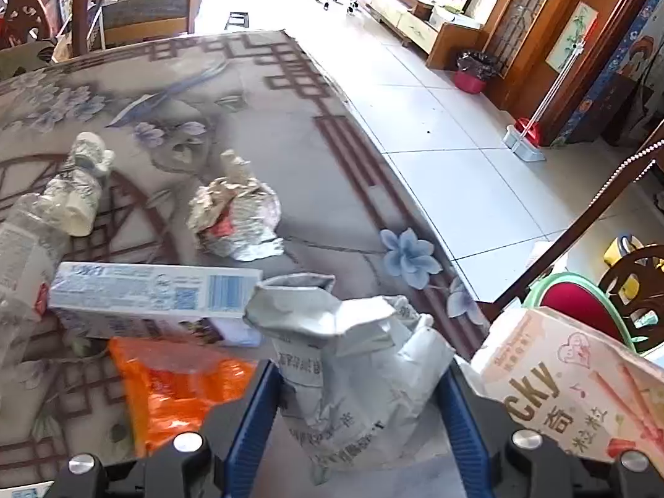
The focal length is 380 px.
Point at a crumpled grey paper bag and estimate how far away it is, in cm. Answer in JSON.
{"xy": [357, 360], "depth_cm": 9.6}
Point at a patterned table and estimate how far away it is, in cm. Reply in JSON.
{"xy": [264, 94], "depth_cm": 42.8}
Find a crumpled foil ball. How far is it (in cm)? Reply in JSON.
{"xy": [236, 218], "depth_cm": 25.2}
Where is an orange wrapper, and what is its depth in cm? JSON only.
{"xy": [177, 385], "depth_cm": 20.7}
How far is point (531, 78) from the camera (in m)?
1.995
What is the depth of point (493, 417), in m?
0.084
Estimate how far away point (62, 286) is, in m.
0.190
